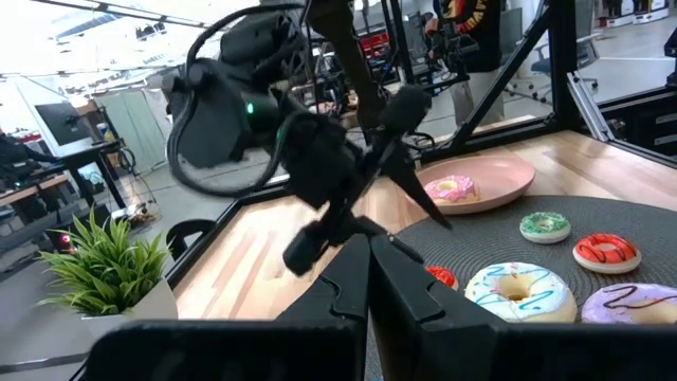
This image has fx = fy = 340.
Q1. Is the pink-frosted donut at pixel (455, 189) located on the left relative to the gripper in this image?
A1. No.

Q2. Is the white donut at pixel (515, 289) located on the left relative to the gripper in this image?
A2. No.

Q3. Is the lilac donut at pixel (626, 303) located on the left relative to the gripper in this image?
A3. No.

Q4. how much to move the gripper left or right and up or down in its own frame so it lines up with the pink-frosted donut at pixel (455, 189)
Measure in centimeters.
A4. Right: 16 centimeters, down: 11 centimeters.

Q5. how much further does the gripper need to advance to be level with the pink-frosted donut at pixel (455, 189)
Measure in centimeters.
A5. 38 centimeters.

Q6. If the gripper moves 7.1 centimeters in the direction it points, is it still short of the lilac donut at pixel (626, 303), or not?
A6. Yes.

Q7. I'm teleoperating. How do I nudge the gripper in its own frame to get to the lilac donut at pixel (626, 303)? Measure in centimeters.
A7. Right: 20 centimeters, down: 10 centimeters, forward: 11 centimeters.

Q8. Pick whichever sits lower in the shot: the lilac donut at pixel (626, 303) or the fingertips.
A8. The lilac donut at pixel (626, 303).

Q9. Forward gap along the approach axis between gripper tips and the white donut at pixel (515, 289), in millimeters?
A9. 153 millimeters.

